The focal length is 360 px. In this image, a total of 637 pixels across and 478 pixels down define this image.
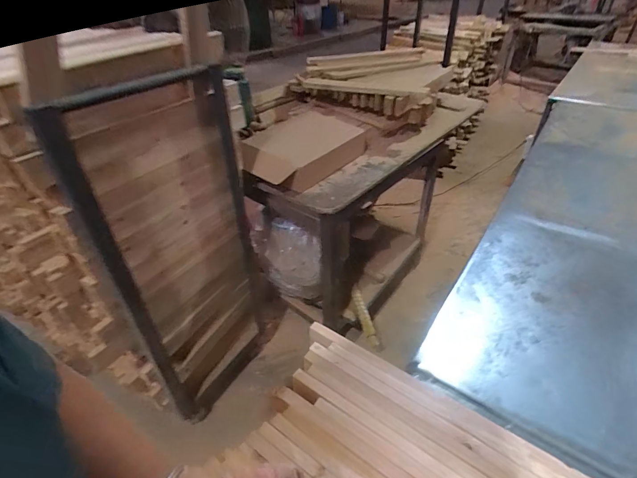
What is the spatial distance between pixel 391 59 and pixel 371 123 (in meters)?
0.27

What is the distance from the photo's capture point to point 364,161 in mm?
1279

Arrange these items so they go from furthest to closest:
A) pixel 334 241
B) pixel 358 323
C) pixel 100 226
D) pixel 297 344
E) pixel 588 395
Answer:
pixel 297 344, pixel 358 323, pixel 334 241, pixel 100 226, pixel 588 395

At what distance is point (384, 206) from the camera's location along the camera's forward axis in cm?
252.3

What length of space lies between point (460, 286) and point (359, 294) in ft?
2.34

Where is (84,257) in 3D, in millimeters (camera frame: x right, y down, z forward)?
(-518, 40, 791)

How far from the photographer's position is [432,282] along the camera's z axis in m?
2.06

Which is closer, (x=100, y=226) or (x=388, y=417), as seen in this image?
(x=388, y=417)

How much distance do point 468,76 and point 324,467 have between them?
2.53 metres

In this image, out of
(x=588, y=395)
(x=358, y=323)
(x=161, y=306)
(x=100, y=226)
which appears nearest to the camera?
(x=588, y=395)

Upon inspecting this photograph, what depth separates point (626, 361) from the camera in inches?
26.11

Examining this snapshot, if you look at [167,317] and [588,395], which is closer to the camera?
[588,395]

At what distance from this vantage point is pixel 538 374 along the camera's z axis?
0.64m

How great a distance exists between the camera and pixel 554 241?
0.96 m

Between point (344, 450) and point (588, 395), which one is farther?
point (588, 395)

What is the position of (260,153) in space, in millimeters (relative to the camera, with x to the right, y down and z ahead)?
(-206, -302, 1265)

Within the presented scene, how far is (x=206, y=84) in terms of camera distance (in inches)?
35.13

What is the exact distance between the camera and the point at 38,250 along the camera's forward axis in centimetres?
82.3

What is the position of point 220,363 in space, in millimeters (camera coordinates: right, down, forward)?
(-363, 462, 1326)

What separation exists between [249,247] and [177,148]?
2.046 feet

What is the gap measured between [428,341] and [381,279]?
35.45 inches

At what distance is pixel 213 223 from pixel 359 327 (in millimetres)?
730

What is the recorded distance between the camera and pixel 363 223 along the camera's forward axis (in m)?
1.79
